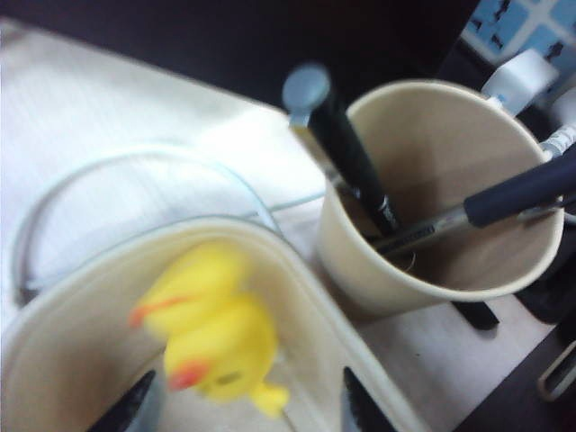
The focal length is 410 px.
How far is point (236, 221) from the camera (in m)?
0.16
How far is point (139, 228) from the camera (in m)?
0.20
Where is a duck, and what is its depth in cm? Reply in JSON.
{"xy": [211, 328], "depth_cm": 15.1}
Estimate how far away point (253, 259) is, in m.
0.16
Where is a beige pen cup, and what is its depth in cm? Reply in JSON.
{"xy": [432, 193], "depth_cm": 16.5}
